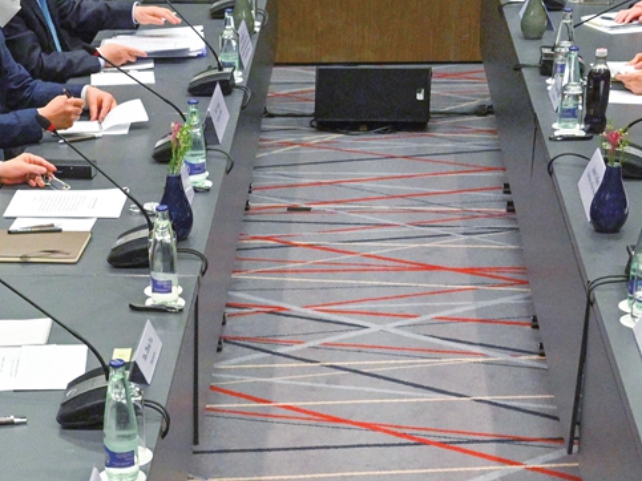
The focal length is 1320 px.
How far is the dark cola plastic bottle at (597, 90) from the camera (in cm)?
426.6
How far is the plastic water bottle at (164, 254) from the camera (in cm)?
305.9
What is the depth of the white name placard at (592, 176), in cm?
368.6
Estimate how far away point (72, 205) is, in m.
3.635
